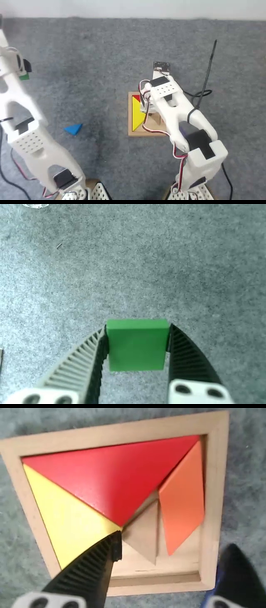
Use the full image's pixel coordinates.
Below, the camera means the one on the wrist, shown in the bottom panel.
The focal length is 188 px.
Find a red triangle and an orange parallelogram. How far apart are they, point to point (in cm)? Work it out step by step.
Red triangle: at (112, 479), depth ≈ 10.8 cm
Orange parallelogram: at (183, 500), depth ≈ 11.4 cm
Gap across the image ≈ 4.4 cm
Depth gap = 11.4 - 10.8 = 0.6 cm
Distance = √(gap across the image² + depth gap²) = √(4.4² + 0.6²) = 4.4 cm
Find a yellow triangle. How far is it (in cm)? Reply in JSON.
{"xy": [66, 521], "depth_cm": 12.7}
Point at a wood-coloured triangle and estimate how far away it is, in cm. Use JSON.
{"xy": [145, 533], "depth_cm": 13.0}
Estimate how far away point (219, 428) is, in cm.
9.7
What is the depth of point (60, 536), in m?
0.13
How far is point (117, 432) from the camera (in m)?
0.10
